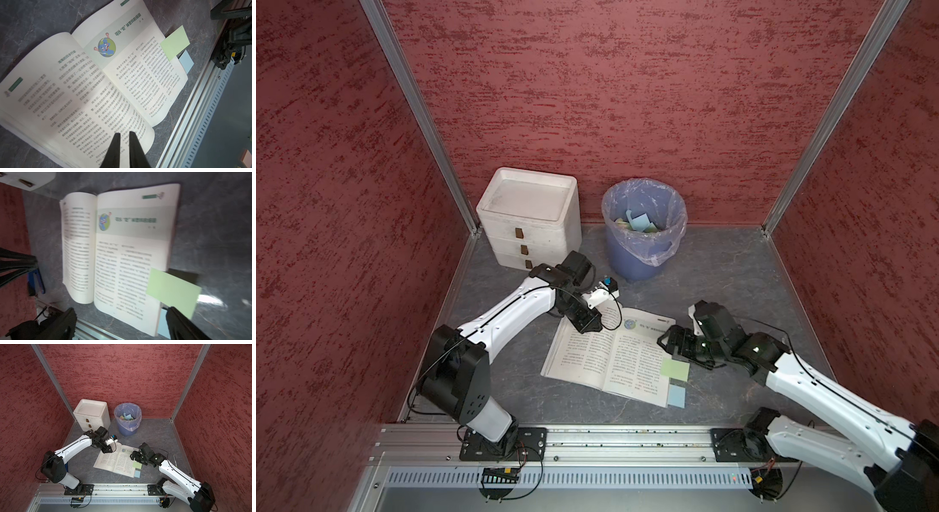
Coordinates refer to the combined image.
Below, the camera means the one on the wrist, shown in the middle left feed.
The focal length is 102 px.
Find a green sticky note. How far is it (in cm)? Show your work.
Position in the image: (172, 290)
Edge pixels: (166, 305), (178, 277)
Size in the image = sqrt((178 - 166)^2 + (305 - 277)^2) = 30 px
Physical size: about 5.4 cm
Depth = focal length * physical size / size in the image = 102 * 5.4 / 30 = 18.4 cm
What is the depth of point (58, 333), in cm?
7.1
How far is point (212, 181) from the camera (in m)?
0.138
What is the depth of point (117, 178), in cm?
21.5
